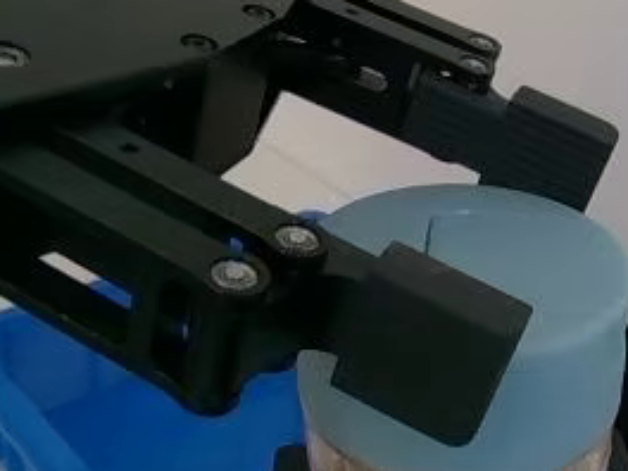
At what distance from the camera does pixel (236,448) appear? roughly 52.5 cm
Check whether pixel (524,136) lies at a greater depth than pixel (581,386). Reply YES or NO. YES
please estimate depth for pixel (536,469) roughly 11.4 cm
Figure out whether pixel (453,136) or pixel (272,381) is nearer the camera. pixel (453,136)
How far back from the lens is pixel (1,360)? roughly 49.6 cm
